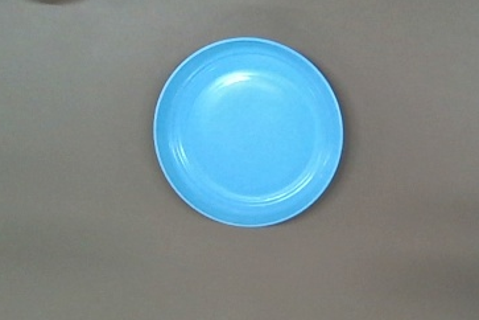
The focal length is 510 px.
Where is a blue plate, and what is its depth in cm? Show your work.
Pixel: (247, 114)
Edges: (248, 37), (248, 225)
Size in pixels = 225 - 37 = 188 px
True size ≈ 19.9 cm
Distance from the camera = focal length × true size / size in pixels = 510 × 19.9 / 188 = 54.0 cm
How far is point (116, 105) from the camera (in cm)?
55.9
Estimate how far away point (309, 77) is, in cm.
53.6
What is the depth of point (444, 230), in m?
0.568
